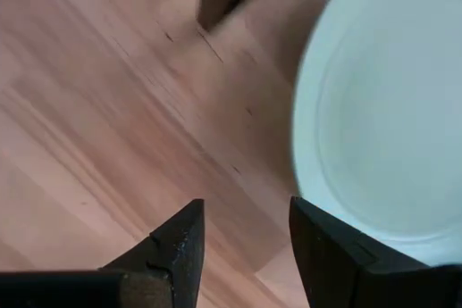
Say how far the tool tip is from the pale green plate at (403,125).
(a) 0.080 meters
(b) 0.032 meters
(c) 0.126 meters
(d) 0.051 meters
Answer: c
